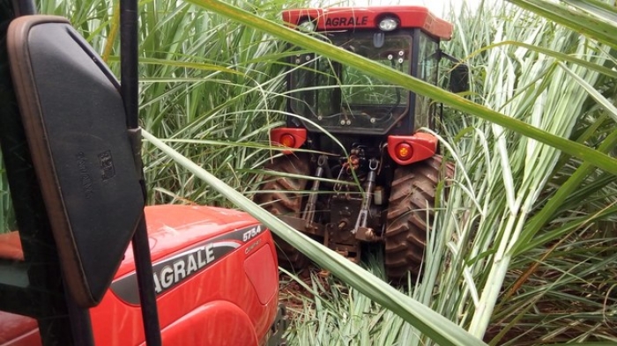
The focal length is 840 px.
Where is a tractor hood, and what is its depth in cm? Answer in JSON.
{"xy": [187, 230], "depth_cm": 387.5}
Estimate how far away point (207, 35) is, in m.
5.500
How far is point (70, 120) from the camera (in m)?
2.953
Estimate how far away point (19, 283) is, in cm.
310.1
